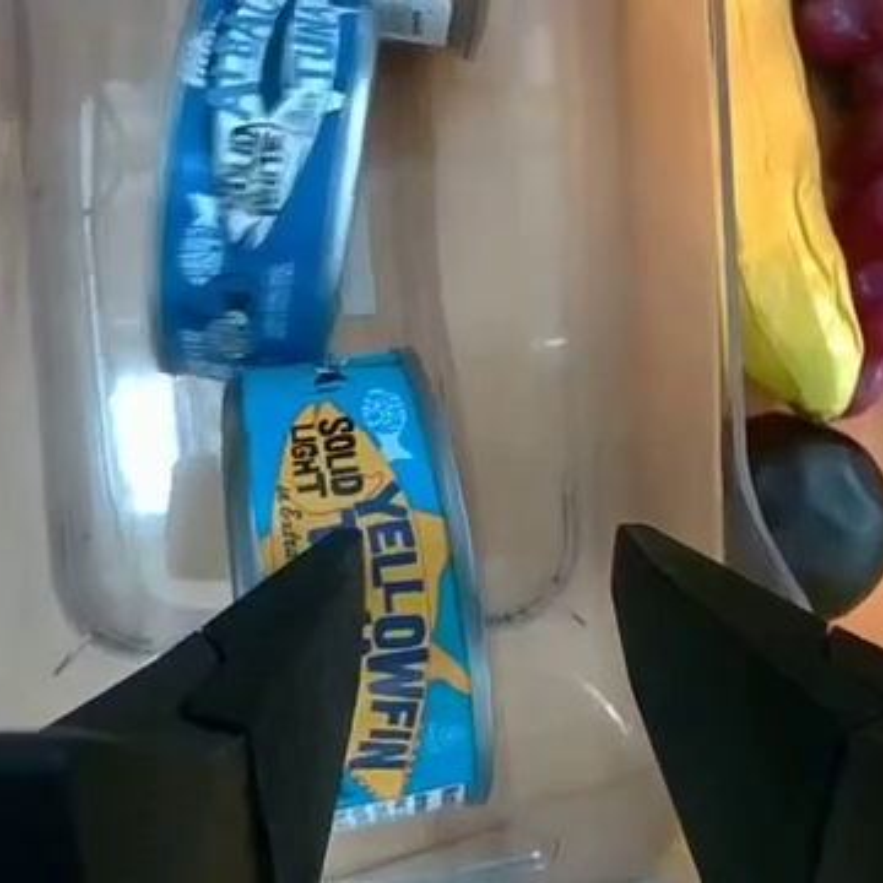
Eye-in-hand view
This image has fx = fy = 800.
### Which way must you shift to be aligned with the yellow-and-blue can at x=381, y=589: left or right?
left

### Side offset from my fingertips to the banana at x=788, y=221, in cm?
7.8 to the right

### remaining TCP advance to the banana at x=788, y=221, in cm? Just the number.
10.5

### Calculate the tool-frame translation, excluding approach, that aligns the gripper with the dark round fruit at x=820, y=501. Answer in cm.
8.3 to the right / 2.5 down

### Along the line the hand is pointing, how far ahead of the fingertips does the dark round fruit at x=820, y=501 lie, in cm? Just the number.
7.6

